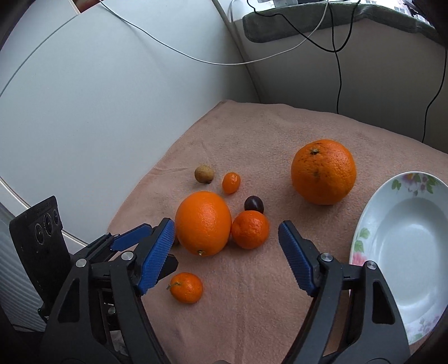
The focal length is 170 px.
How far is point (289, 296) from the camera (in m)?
0.127
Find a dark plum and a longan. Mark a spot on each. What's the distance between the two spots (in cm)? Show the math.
Dark plum: at (253, 203), depth ≈ 19.4 cm
Longan: at (204, 174), depth ≈ 25.7 cm
Offset across the image ≈ 7.2 cm
Depth offset = 25.7 − 19.4 = 6.3 cm
Distance = √(offset across the image² + depth offset²) = √(7.2² + 6.3²) = 9.6 cm
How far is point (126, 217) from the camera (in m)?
0.302
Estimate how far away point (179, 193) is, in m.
0.280
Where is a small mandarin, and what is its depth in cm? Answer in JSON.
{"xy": [186, 287], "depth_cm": 14.8}
